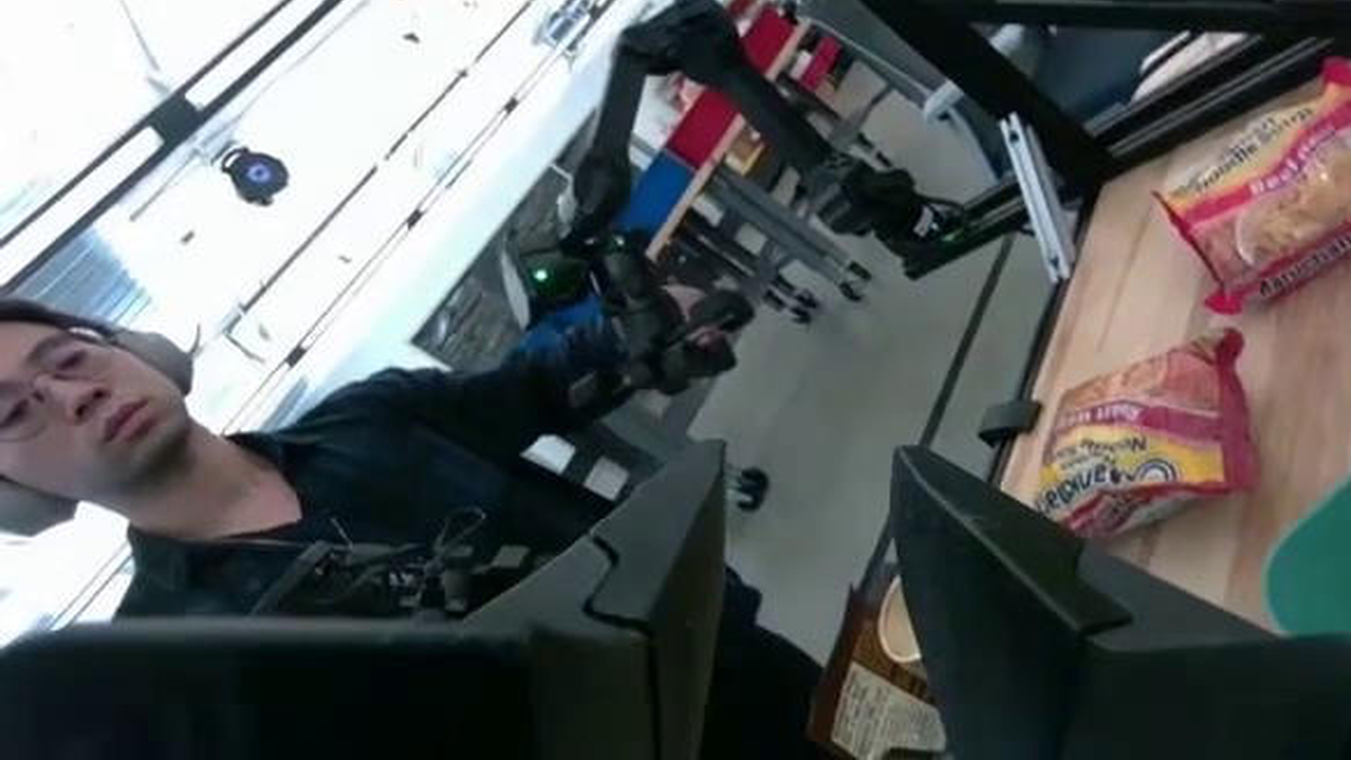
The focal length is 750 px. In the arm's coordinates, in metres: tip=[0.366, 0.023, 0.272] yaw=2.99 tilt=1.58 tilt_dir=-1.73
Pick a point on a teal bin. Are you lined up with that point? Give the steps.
Teal bin: pixel (1335, 594)
Going straight down, the gripper lands: below the image
Error right in the image ≈ 0.032 m
Error up in the image ≈ 0.138 m
Image right, in the arm's axes = (cos(yaw), sin(yaw)) = (cos(2.99), sin(2.99)) = (-0.989, 0.151)
Image up, in the arm's axes = (-sin(yaw), cos(yaw)) = (-0.151, -0.989)
Move = error right × image right + error up × image up = 0.032 × (-0.989, 0.151) + 0.138 × (-0.151, -0.989) = (-0.052, -0.132) m
Target = tip + move = (0.366, 0.023) + (-0.052, -0.132) = (0.314, -0.109) m
Length of the move = √((-0.052)² + (-0.132)²) = 0.142 m
Lined up (within 0.02 m)? 0.142 ≥ 0.02, so no
